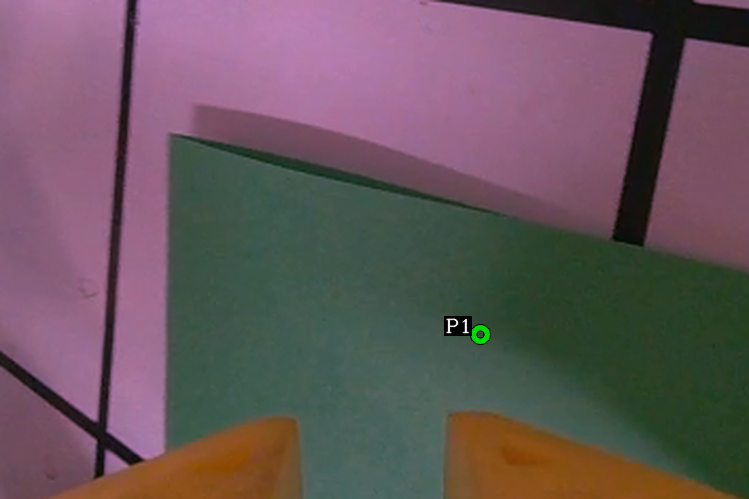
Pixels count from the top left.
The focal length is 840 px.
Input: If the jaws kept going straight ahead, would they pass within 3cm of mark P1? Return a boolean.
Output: True
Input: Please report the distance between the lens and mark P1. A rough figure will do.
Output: 11cm
